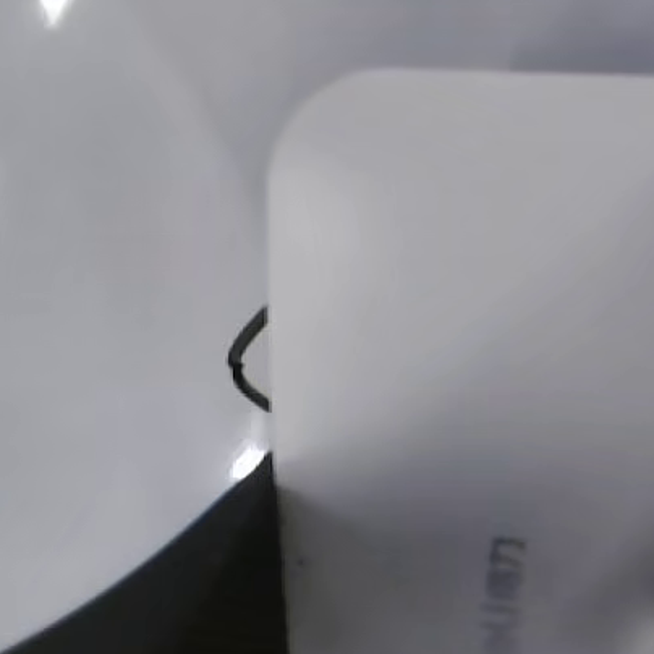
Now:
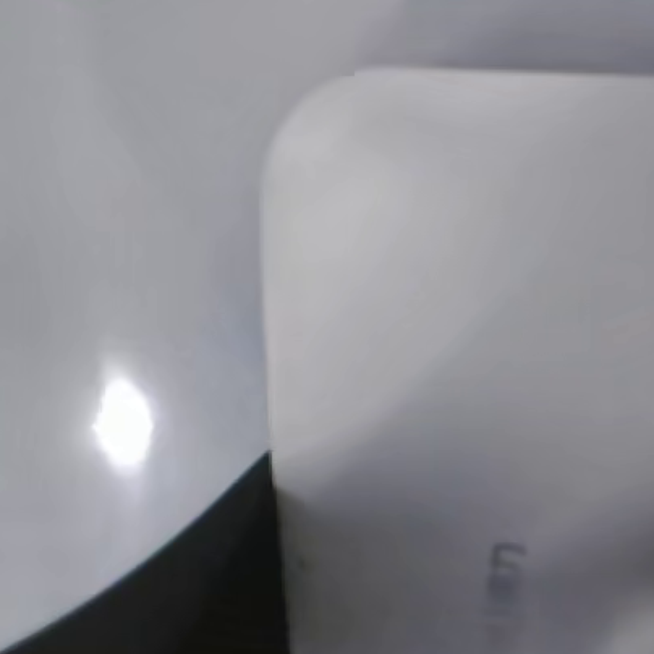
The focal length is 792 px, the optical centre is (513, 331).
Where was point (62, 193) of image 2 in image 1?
[128, 92]
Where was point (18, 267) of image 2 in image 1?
[99, 166]
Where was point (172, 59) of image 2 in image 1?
out of view
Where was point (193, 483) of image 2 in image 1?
[258, 357]
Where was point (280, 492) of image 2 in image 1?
on the gripper
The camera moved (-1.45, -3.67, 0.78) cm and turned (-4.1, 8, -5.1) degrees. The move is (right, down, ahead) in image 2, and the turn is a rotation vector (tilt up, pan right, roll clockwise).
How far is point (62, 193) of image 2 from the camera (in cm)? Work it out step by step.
Match in image 1: (128, 92)
Lens distortion: small
With the camera's turn undone = (128, 92) rotated by (4.1, -8, 5.1) degrees = (-4, -37)
Disparity in y = -37 - 193 = -230 px
Pixels from centre = -37 - 331 = -368 px
Depth = (focal length * move down - pixels from centre * move ahead) / disparity = (792 * (-3.67) - (-368) * 0.78) / (-230) = (-2906.64 - (-287.04)) / (-230) = -2619.6 / (-230) = 11.4 cm
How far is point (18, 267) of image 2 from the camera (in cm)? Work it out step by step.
Match in image 1: (99, 166)
Lens distortion: small
With the camera's turn undone = (99, 166) rotated by (4.1, -8, 5.1) degrees = (-43, 42)
Disparity in y = 42 - 267 = -225 px
Pixels from centre = 42 - 331 = -289 px
Depth = (focal length * move down - pixels from centre * move ahead) / disparity = (792 * (-3.67) - (-289) * 0.78) / (-225) = (-2906.64 - (-225.42)) / (-225) = -2681.22 / (-225) = 11.9 cm
